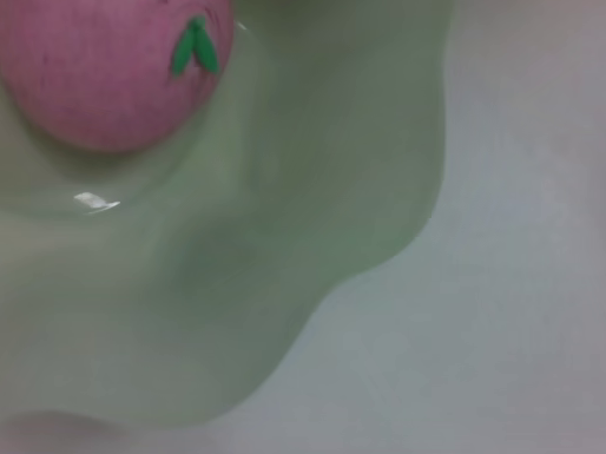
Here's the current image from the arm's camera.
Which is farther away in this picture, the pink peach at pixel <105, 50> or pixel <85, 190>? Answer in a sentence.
Comparing pixel <85, 190> and the pink peach at pixel <105, 50>, the more distant object is pixel <85, 190>.

